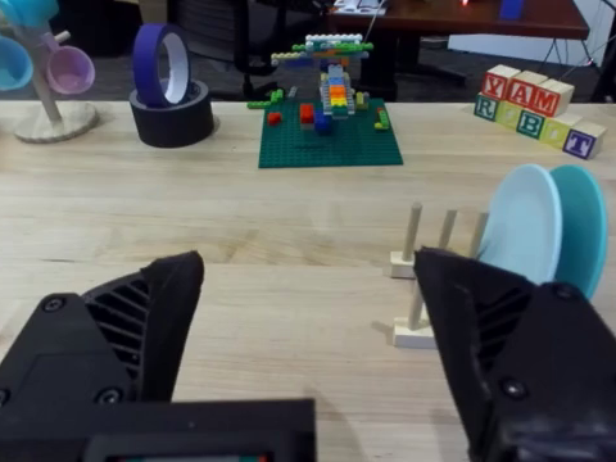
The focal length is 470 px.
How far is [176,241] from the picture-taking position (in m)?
0.429

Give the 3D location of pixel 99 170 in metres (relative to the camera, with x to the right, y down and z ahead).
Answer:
(-0.232, -0.068, 0.521)

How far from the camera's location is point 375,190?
483 mm

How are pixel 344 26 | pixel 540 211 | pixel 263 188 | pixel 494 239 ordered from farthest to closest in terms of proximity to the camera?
pixel 344 26
pixel 263 188
pixel 494 239
pixel 540 211

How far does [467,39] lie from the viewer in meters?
2.930

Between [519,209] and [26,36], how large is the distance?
52.9 cm

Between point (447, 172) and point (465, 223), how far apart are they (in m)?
0.086

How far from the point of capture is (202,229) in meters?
0.441

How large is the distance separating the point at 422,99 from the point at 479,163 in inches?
79.40

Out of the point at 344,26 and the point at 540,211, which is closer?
the point at 540,211

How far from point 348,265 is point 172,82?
0.341 metres

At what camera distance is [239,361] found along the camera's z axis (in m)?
0.332

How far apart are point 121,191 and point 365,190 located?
25.3 cm

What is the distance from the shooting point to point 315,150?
54.0 centimetres

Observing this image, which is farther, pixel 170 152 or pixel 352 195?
pixel 170 152

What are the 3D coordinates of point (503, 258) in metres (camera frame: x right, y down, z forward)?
(0.142, 0.020, 0.341)

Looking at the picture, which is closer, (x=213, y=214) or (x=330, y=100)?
(x=213, y=214)

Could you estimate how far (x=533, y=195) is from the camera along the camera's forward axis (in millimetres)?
307

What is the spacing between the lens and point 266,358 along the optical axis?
333mm

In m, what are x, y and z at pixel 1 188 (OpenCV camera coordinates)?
(-0.326, -0.046, 0.498)

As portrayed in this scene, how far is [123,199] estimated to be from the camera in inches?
18.83

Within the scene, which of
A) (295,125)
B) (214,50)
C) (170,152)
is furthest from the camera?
(214,50)

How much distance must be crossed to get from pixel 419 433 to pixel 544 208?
0.159 meters
